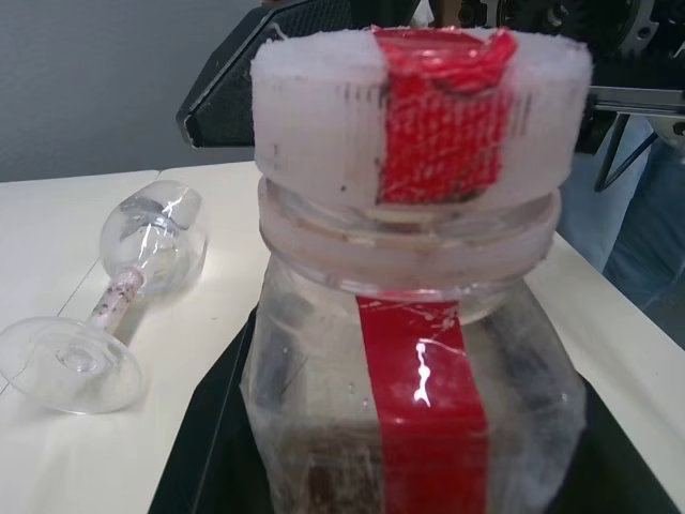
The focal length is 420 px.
What's the z-distance of pixel 132,384 from the camera? Measure in meters. Just the number.
0.232
What is the range offset of pixel 94,475 behind pixel 392,300? Measure in meters. Just the number.
0.137
How far away from the viewer does pixel 414,172 sit? Measure in meters. Just the number.
0.063
Please report the distance between the lens and pixel 440,157. Measure in meters. Just the number.
0.063
the depth at pixel 420,148? Measure in meters. Just the number.
0.062
Length of the straight line joining pixel 94,475 and pixel 420,148? Measure in meters. Just the number.
0.224
